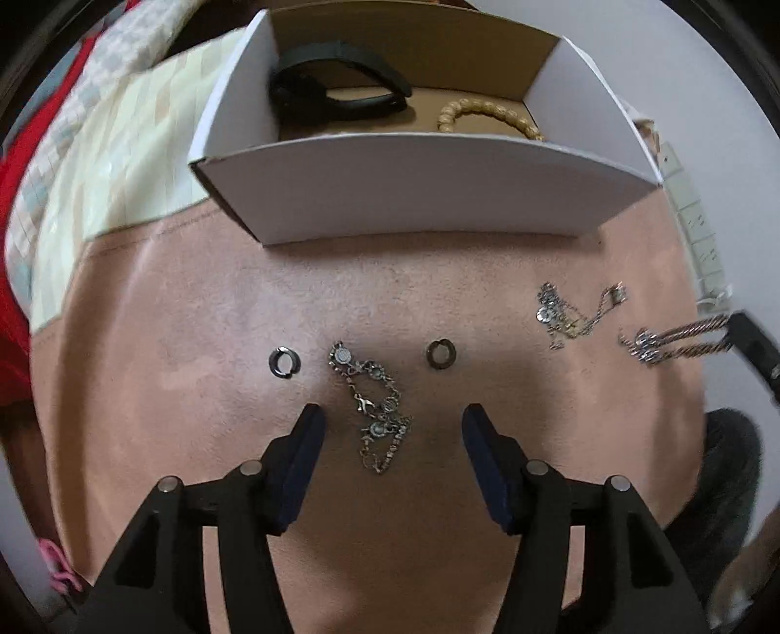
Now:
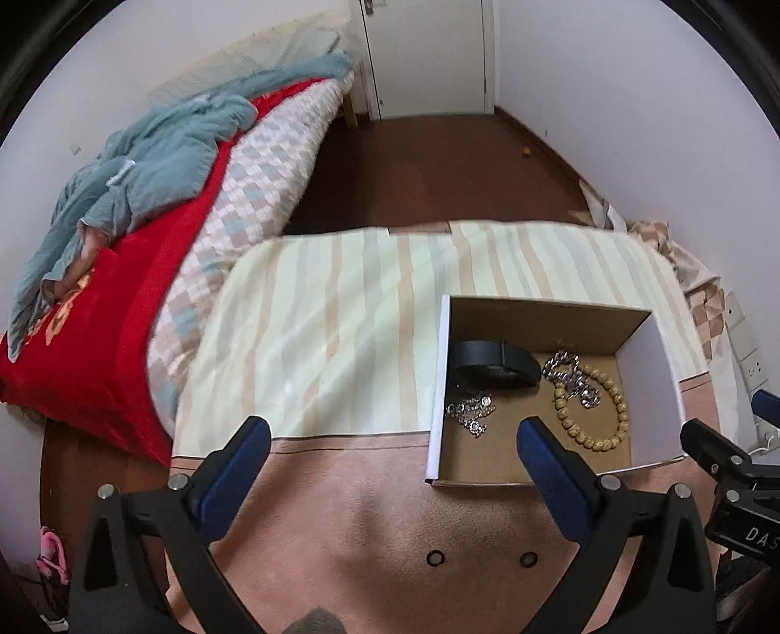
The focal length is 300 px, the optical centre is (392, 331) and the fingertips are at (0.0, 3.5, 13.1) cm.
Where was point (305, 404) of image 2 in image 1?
[112, 192]
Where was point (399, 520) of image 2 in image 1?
[225, 310]
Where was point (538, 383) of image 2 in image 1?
[409, 102]
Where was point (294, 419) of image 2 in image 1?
[101, 214]
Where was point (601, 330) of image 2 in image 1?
[499, 63]
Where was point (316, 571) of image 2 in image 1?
[153, 421]
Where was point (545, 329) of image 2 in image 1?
[421, 52]
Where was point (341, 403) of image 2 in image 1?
[153, 178]
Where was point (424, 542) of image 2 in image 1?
[263, 339]
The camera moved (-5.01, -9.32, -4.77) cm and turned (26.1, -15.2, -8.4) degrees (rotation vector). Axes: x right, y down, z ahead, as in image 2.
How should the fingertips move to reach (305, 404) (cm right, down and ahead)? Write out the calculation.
Same point in image 1: (112, 192)
Lens distortion: too large to triangulate
Depth by eye: about 21.2 cm
Right of the camera: about -6.4 cm
Down from the camera: about 5.4 cm
From the fingertips = (right, down, depth) - fingertips = (-6.4, 5.4, 21.2) - (0.0, 3.5, 13.1) = (-6.4, 1.9, 8.1) cm
Is that point where the fingertips would close? no
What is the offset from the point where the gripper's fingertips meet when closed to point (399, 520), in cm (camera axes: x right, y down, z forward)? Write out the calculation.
Same point in image 1: (225, 310)
Lens distortion: too large to triangulate
Depth by eye: about 18.2 cm
Right of the camera: about 0.5 cm
Down from the camera: about 13.4 cm
From the fingertips = (right, down, depth) - fingertips = (0.5, 13.4, 18.2) - (0.0, 3.5, 13.1) = (0.5, 9.9, 5.1) cm
Is that point where the fingertips would close? no
